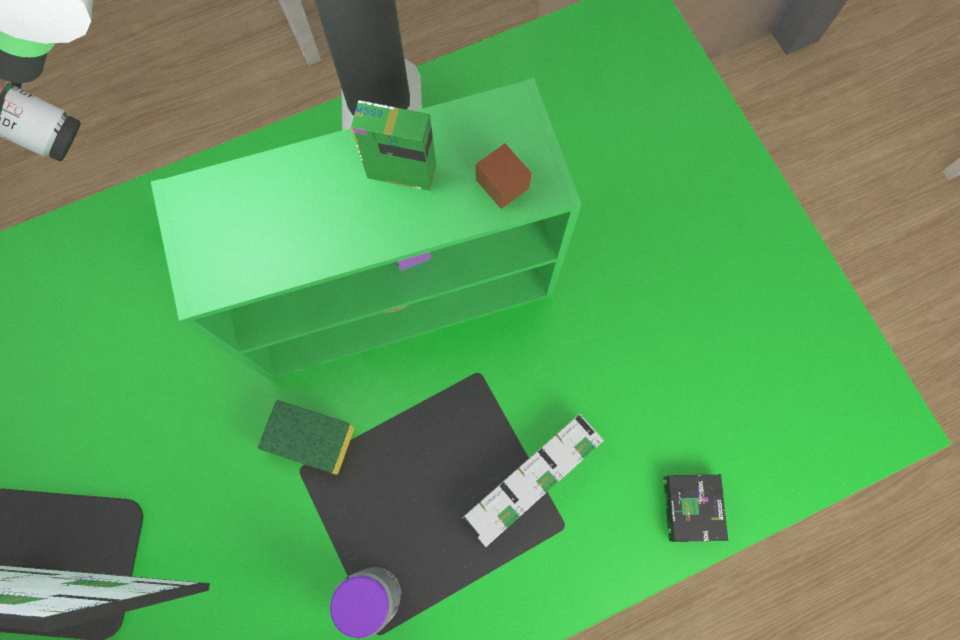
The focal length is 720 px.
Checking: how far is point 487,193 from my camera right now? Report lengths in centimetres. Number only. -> 72.4
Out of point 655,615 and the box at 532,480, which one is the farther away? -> point 655,615
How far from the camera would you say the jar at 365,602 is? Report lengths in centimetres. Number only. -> 79.2
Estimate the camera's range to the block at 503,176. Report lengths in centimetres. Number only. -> 69.2
